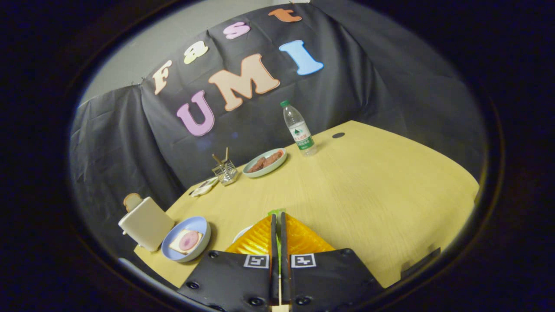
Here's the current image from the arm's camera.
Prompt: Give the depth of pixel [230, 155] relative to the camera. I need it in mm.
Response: 956

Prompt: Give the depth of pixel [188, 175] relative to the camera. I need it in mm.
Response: 1017

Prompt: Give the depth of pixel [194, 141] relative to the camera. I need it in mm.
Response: 927

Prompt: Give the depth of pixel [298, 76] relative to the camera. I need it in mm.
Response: 703

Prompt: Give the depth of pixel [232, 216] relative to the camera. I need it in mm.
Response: 363

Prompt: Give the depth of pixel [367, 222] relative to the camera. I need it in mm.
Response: 168

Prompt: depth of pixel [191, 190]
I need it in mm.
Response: 897

